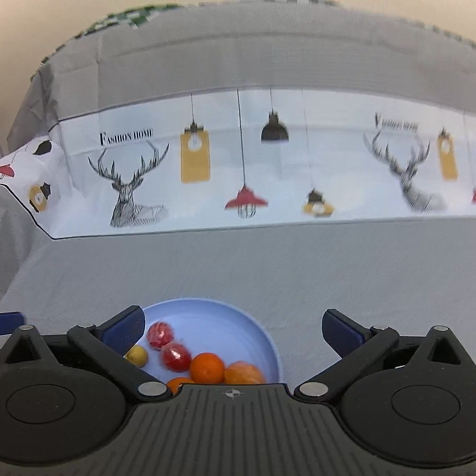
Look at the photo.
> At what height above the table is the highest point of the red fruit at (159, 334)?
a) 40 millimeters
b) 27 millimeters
b
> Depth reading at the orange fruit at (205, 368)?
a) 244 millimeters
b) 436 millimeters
a
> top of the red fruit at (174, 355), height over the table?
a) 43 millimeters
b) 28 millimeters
b
